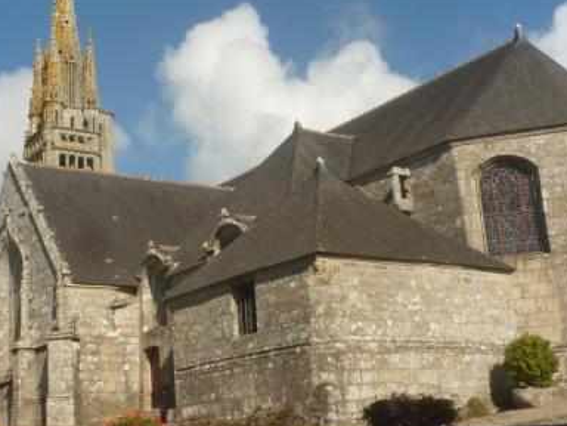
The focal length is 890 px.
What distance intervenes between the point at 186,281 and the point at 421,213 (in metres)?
7.12

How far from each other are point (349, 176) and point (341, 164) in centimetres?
109

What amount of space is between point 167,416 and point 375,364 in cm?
800

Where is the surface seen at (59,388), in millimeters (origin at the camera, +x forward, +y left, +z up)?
(26676, 6801, -5320)

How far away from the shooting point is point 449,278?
2175cm

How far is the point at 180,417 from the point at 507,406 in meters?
8.11

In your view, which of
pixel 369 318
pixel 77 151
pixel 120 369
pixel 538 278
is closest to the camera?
pixel 369 318

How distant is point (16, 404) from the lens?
28180 millimetres

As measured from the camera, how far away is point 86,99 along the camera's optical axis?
58.6 meters

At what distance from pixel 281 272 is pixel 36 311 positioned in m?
12.5

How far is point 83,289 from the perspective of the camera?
28041 mm

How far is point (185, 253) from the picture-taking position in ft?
93.5

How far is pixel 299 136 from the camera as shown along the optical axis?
3051cm

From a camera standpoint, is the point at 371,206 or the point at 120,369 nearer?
the point at 371,206

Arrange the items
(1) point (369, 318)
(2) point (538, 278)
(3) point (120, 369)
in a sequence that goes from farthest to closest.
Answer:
(3) point (120, 369), (2) point (538, 278), (1) point (369, 318)

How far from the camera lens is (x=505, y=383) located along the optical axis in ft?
71.5

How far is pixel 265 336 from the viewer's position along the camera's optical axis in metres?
20.3

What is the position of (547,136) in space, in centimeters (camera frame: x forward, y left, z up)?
(2435, -710, 205)

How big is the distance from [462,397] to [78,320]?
41.3ft

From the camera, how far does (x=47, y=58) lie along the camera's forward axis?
2340 inches

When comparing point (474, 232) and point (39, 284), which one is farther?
point (39, 284)

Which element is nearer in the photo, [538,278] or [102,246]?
[538,278]

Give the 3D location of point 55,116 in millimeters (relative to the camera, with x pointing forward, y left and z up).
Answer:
(56251, 14558, 6167)
